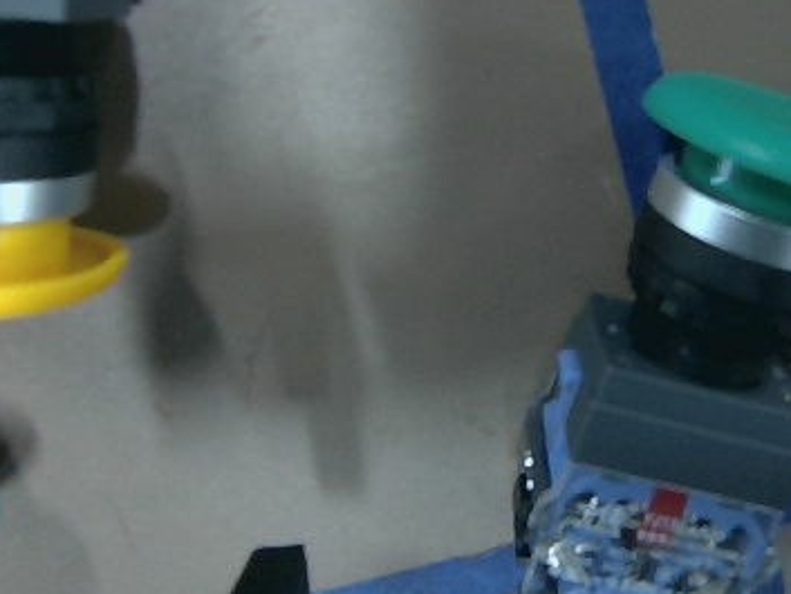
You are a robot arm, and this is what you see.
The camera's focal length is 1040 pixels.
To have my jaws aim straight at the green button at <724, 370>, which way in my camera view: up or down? up
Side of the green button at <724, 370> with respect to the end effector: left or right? right
